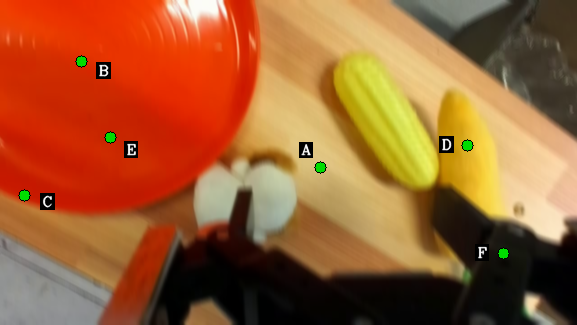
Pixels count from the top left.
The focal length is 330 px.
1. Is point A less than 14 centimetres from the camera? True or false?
False.
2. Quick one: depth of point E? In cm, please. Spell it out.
Twenty-one centimetres.
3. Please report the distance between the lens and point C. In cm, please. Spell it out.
Nineteen centimetres.
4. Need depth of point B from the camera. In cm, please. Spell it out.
Twenty centimetres.
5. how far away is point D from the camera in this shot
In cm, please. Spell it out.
Twenty centimetres.
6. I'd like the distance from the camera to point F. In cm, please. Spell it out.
Nine centimetres.
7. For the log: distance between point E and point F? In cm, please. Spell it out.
Twenty-one centimetres.
